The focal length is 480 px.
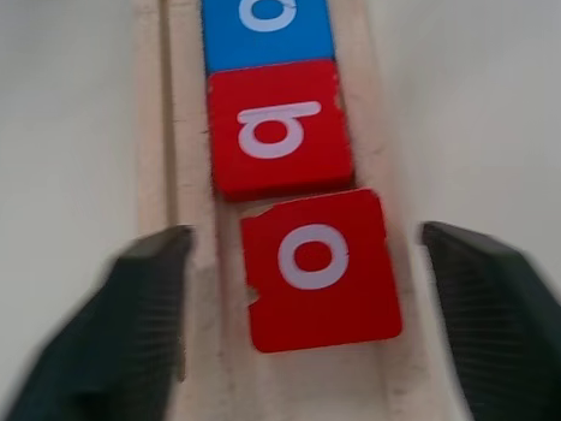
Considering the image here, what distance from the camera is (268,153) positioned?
0.108 meters

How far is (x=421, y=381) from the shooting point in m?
0.102

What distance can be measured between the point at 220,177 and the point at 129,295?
0.139 ft

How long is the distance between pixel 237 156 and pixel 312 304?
0.122 feet

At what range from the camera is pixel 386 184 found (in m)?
0.112

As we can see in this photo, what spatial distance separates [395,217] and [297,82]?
0.039 m

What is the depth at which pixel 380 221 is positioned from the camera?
0.102 metres

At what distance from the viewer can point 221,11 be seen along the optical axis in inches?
4.75

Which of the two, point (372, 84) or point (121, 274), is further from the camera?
point (372, 84)

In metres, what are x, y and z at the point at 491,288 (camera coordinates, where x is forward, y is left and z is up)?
(0.074, -0.033, -0.012)

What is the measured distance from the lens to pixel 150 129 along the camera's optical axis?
119 millimetres

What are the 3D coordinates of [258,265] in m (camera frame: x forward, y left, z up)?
(0.102, 0.005, -0.012)

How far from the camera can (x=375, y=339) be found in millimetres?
97

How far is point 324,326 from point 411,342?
0.021m

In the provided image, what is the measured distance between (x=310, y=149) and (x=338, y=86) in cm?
1.8

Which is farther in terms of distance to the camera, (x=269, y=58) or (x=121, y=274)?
(x=269, y=58)

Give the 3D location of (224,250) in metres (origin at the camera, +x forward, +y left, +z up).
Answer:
(0.111, 0.013, -0.009)

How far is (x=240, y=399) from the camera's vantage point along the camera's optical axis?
0.339 ft

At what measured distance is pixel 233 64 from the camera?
116 mm

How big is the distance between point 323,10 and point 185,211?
61 millimetres
